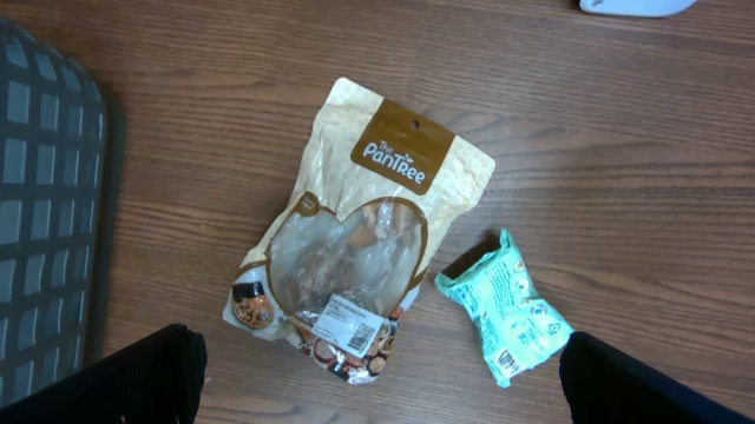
1. Which direction, right or left from the camera's perspective, does the snack pouch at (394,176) travel if someone pushes it directly toward the packet at (525,331)?
right
2. When passing the snack pouch over to the packet at (525,331), does the object travel rightward in the photo?
yes
